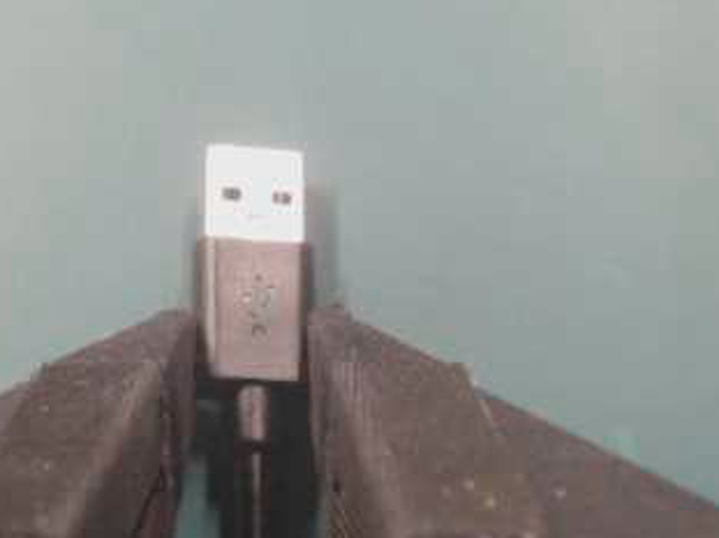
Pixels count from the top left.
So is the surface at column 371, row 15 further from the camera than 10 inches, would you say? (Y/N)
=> N
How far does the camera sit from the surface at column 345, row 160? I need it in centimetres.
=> 15.5 centimetres
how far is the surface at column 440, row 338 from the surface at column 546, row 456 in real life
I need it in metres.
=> 0.048 metres
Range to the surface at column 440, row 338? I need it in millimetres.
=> 150 millimetres
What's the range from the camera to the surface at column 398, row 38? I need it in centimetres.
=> 15.8 centimetres
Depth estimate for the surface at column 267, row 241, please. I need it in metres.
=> 0.167 metres
